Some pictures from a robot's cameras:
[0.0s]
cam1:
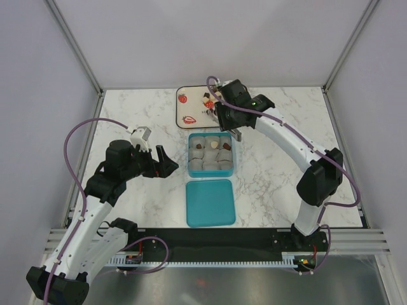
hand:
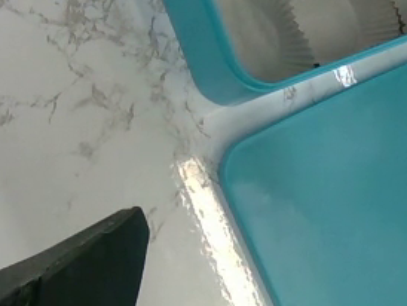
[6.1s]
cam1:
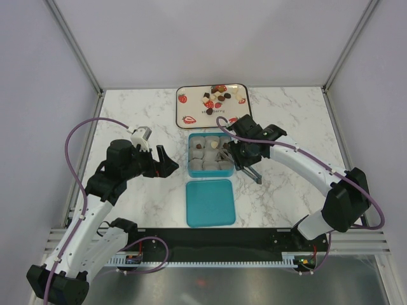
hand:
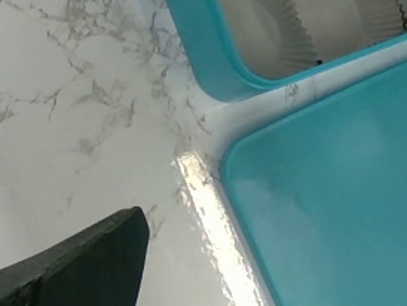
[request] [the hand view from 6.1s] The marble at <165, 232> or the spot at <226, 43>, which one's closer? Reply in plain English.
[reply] The spot at <226, 43> sits closer.
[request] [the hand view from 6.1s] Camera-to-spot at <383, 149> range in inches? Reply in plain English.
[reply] It's roughly 14.8 in from the lens.
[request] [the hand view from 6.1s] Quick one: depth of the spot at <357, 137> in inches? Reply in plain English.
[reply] It's 14.5 in away.
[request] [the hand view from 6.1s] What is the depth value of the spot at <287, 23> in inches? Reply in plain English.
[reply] It's about 13.1 in away.
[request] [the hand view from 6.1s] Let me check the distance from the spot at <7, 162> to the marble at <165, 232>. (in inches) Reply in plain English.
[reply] It comes to 3.4 in.
